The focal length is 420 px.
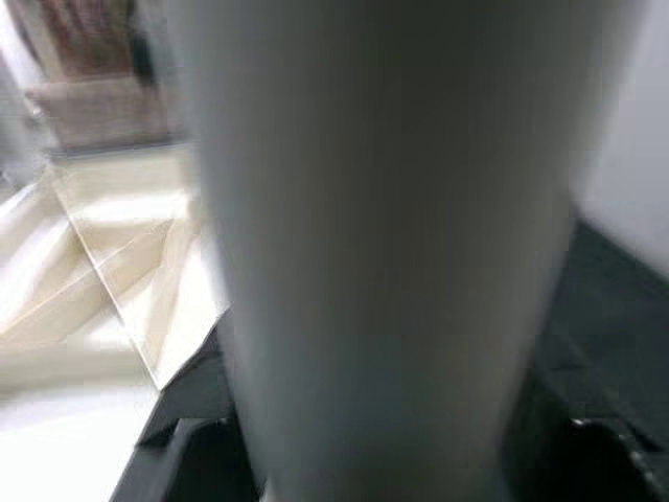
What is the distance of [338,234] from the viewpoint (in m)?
0.05

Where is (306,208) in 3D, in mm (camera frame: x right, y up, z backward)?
(-3, 4, -47)

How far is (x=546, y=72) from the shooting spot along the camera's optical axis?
0.132 feet

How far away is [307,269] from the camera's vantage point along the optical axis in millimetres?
51

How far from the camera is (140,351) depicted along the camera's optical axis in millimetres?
264

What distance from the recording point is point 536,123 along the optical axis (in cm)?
4.3

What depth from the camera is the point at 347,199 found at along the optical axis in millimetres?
45

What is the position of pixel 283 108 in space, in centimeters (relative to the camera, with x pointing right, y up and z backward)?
(-0.5, 1.4, -4.2)

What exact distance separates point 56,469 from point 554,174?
0.28 metres

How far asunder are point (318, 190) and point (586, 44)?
0.03 meters

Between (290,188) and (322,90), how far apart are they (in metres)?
0.01

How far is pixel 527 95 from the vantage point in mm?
41

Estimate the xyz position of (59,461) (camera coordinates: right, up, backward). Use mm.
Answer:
(-151, -118, -234)

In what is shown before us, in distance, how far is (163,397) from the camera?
2.57 inches

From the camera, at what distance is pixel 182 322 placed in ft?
1.00
